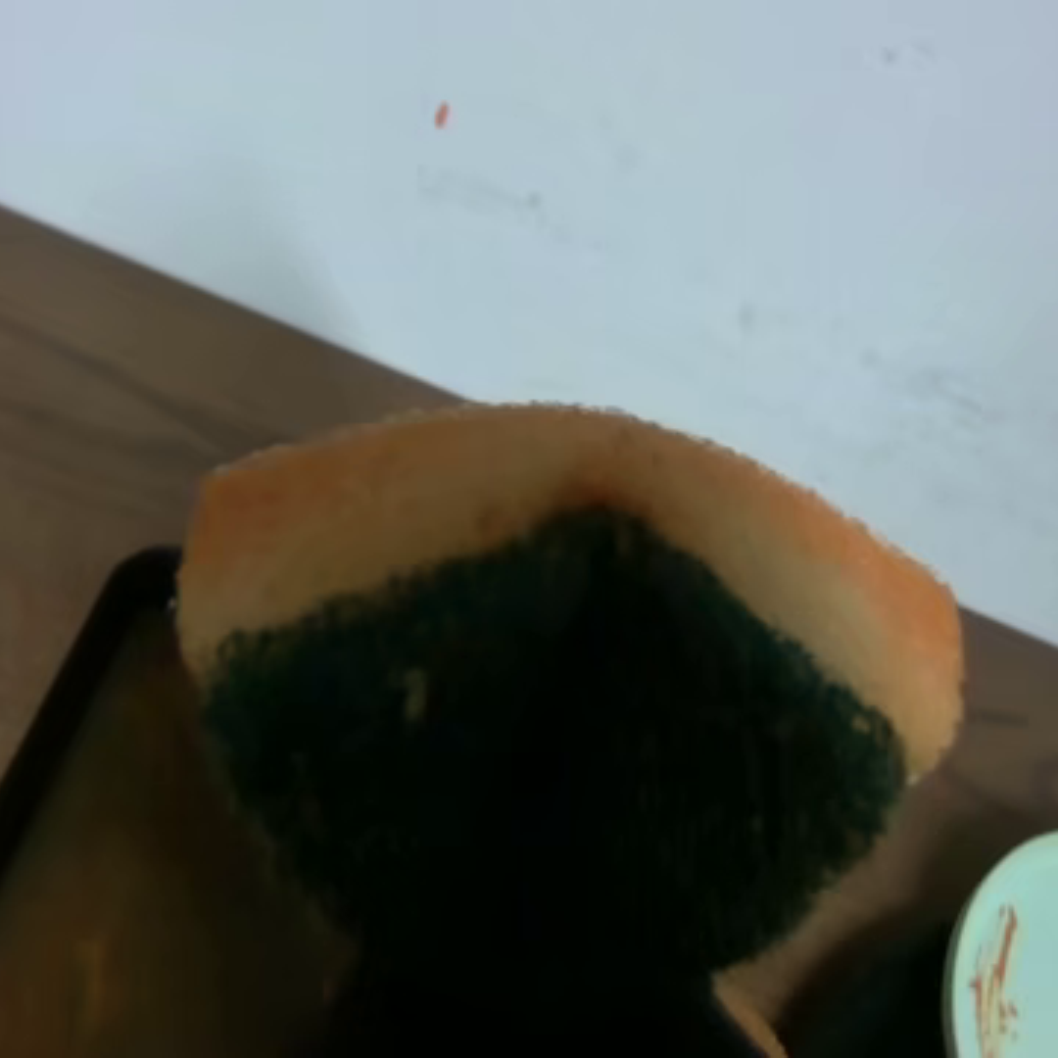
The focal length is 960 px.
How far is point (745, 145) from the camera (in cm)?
41.8
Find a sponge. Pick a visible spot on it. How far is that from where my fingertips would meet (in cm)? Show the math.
Where the fingertips would meet: at (509, 868), depth ≈ 9.5 cm
Sponge: at (574, 665), depth ≈ 6.6 cm
Forward = object depth - fingertip depth = 6.6 - 9.5 = -2.9 cm
Right of the fingertips ≈ 0.5 cm
Down from the fingertips ≈ -2.4 cm
Total distance = √(forward² + right² + down²) = √((-2.9)² + 0.5² + (-2.4)²) = 3.8 cm
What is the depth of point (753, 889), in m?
0.064
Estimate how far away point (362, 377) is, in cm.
56.1
